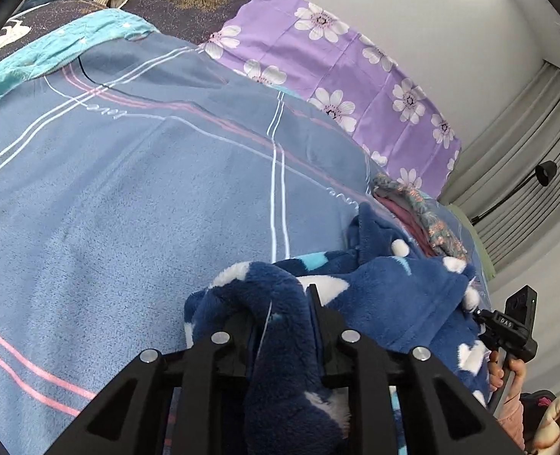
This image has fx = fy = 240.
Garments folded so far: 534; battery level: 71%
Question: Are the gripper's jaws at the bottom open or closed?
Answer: Open

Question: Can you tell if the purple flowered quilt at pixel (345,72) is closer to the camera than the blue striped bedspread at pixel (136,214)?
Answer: no

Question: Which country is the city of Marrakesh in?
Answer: Morocco

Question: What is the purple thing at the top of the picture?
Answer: Fabric with white flowers

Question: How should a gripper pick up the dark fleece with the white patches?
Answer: Pinch a raised fold gently and lift slowly so the fabric underneath isn't dragged along.

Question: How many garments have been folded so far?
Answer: 534 garments have been folded so far.

